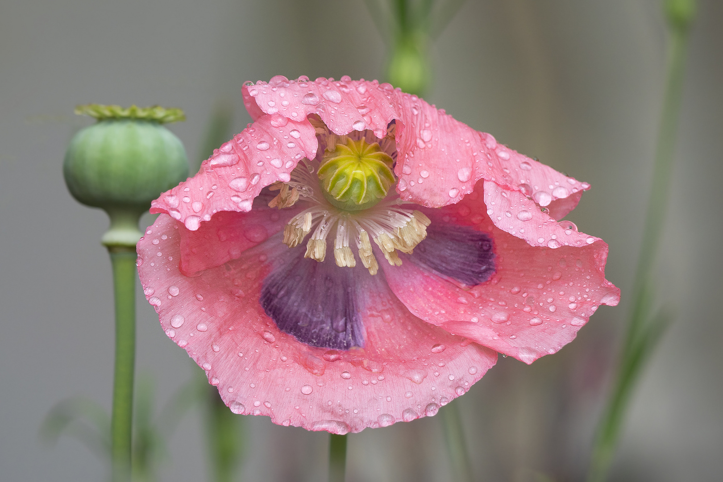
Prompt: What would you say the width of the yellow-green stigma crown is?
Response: 15mm

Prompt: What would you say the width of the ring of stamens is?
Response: 33mm

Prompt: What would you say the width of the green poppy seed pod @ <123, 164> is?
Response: 23mm

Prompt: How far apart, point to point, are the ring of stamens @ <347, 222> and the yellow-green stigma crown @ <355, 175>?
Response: 19mm

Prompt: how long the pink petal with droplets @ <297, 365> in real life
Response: 62mm

